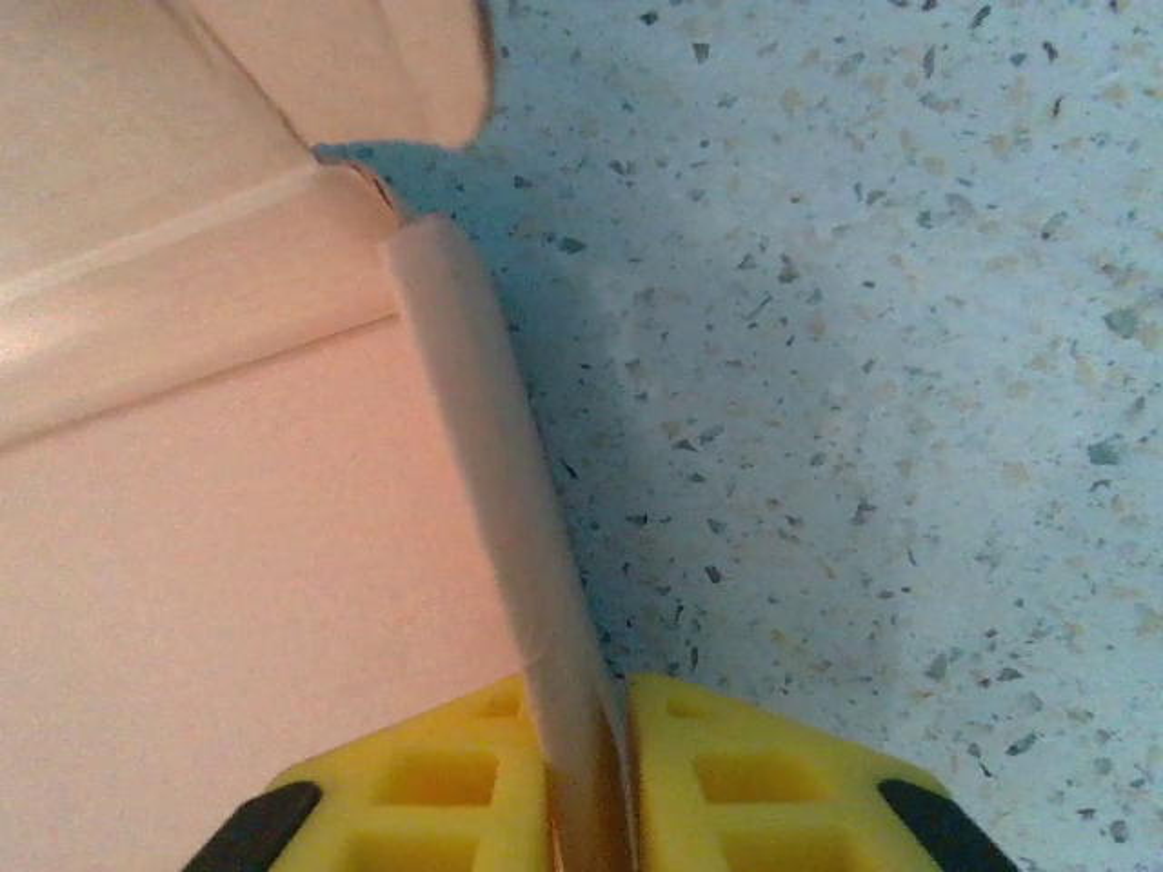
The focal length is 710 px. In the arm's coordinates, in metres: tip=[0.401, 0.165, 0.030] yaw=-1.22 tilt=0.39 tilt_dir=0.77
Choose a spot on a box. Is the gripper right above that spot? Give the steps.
Box: pixel (284, 535)
Where the gripper would land: (594, 707)
Gap right in the picture ~ -0.053 m
Gap up in the picture ~ 0.018 m
Picture right, in the arm's axes = (cos(yaw), sin(yaw)) = (cos(-1.22), sin(-1.22)) = (0.344, -0.939)
Picture up, in the arm's axes = (-sin(yaw), cos(yaw)) = (0.939, 0.344)
Move = gap right * picture right + gap up * picture up = -0.053 * (0.344, -0.939) + 0.018 * (0.939, 0.344) = (-0.001, 0.056) m
Goal = tip + move = (0.401, 0.165) + (-0.001, 0.056) = (0.400, 0.221) m
Distance to move = sqrt((-0.001)**2 + 0.056**2) = 0.056 m
Lined up (within 0.02 m)? 0.056 >= 0.02, so no
